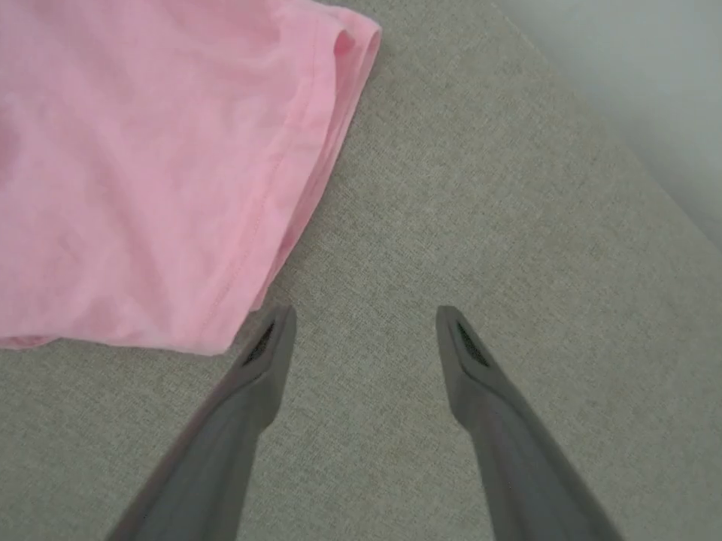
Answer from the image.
Question: Work out which of point [270, 513] and point [128, 41] is closer to the camera. Answer in JSON.
Answer: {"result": "point [128, 41]"}

Question: Which of point [423, 96] and point [714, 442] is the camera farther from? Answer in JSON.
Answer: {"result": "point [714, 442]"}

Question: Guess how far point [373, 349] is from the lens. Answer in millimetres. A rough figure will do. Answer in JSON.
Answer: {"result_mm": 198}

Question: Work out how far point [19, 80] is from the camera's viewpoint. Answer in millimetres. A rough figure will do. Answer in JSON.
Answer: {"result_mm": 160}

Question: How far would I have to move to get from point [653, 466] to point [128, 41] in a straight line? Answer in millimetres. A rough figure will do. Answer in JSON.
Answer: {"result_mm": 397}

Question: Estimate, in the real 3D scene, the distance from point [19, 80] to point [270, 513]. Answer in millimetres. A rough figure will do. Answer in JSON.
Answer: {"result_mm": 240}

